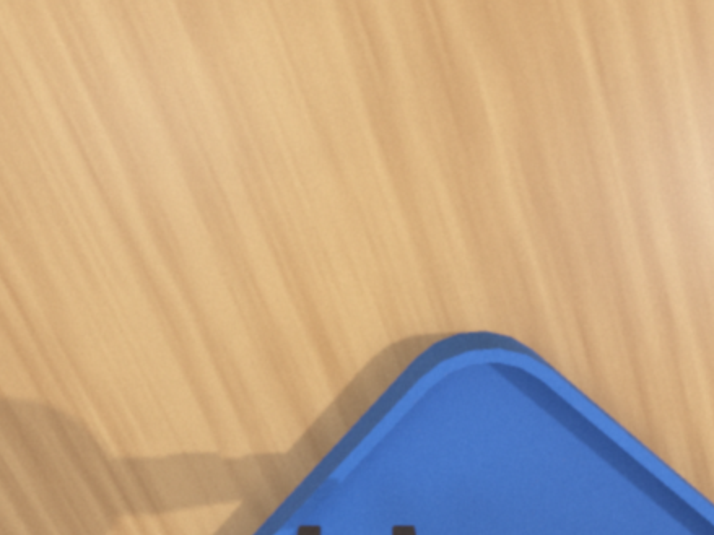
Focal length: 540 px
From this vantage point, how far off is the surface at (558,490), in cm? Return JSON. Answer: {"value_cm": 18.4}
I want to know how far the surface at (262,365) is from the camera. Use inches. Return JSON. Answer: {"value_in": 7.1}
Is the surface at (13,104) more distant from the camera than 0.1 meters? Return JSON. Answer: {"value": true}
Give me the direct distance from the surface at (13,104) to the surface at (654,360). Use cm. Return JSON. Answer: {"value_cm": 21.7}
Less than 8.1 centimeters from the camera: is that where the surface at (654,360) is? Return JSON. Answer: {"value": false}
